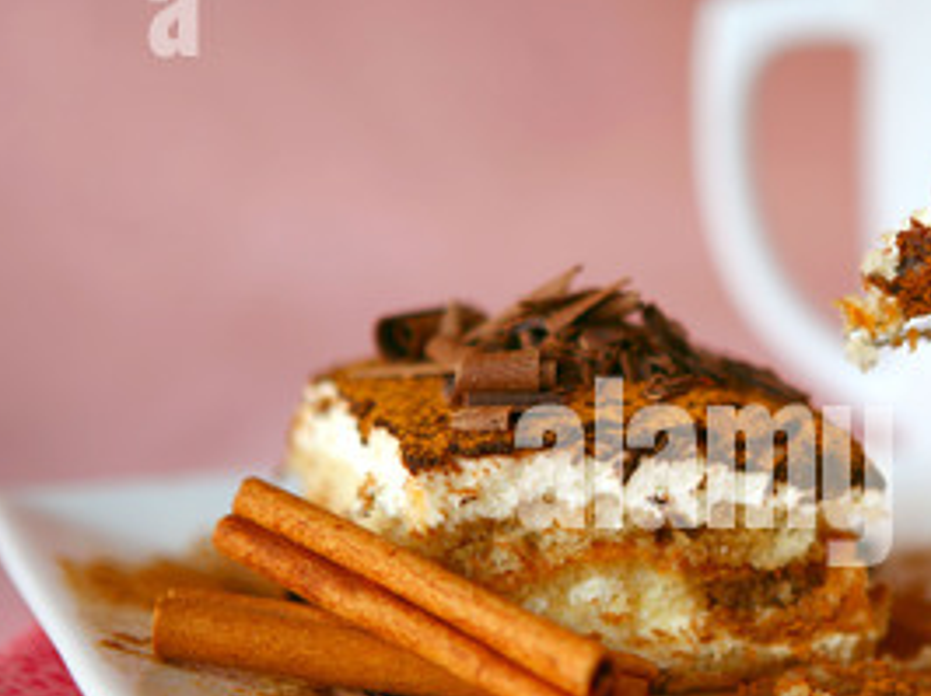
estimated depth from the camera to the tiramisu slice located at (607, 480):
37.8 cm.
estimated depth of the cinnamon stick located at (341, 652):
36.2 cm.
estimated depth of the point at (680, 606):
38.8 cm.
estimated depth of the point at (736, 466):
38.0 cm.
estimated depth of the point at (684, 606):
38.8 cm.
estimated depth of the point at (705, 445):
37.8 cm.
